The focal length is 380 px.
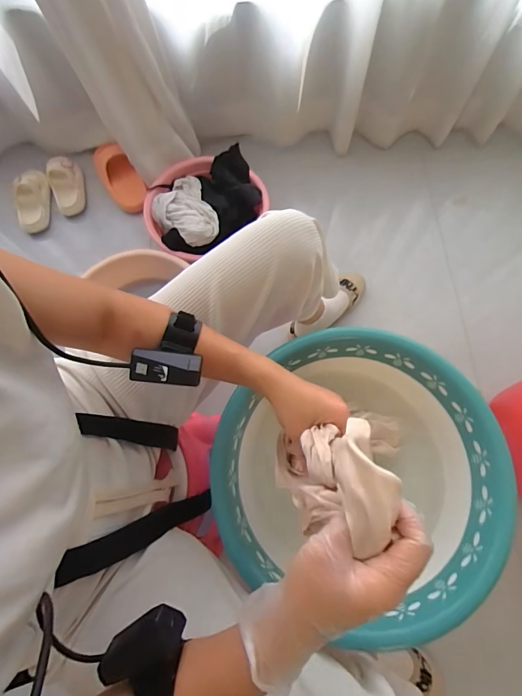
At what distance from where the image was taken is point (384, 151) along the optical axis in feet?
3.57

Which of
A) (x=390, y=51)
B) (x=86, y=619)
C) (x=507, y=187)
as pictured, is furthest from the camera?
(x=507, y=187)

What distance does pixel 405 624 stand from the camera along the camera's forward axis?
0.44m

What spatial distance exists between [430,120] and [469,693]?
1.75 m

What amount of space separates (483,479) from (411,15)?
0.99 m

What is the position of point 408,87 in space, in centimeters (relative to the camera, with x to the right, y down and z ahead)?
(39.6, -70.0, 97.2)

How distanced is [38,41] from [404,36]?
2.771 feet

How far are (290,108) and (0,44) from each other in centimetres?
68.7

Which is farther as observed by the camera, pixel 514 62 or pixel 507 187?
pixel 507 187

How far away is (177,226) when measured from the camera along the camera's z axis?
0.87 m

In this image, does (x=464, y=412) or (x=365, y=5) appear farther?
(x=365, y=5)

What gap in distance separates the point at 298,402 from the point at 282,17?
2.872 ft

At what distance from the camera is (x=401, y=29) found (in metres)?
0.85

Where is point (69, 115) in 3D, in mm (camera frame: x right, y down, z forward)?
(-510, -621, 1003)

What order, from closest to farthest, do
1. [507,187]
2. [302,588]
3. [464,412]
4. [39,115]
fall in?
[302,588], [464,412], [39,115], [507,187]

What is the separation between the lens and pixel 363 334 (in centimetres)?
52.8

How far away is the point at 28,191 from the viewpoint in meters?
1.04

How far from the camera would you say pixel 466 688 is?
4.030 feet

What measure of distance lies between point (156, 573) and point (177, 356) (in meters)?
0.26

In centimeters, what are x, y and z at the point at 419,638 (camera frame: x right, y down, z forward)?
(17.5, 31.9, 42.5)

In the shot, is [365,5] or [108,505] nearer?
[108,505]

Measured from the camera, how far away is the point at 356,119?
105.8cm

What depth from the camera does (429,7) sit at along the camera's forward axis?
80.1 cm
